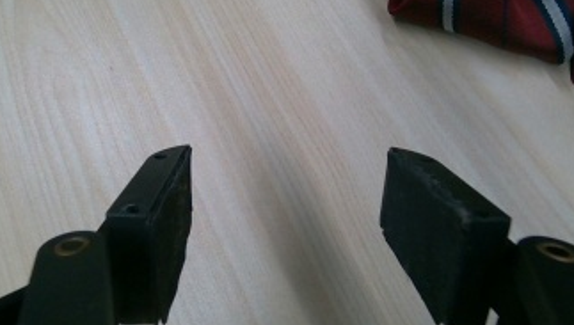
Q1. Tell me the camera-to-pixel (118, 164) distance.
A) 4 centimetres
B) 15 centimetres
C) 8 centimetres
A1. B

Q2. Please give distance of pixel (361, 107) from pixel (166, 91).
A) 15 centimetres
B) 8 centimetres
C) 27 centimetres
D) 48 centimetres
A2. B

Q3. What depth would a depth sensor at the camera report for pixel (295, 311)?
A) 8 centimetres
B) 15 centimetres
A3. B

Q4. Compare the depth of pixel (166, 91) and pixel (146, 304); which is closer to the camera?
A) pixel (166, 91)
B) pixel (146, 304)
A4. B

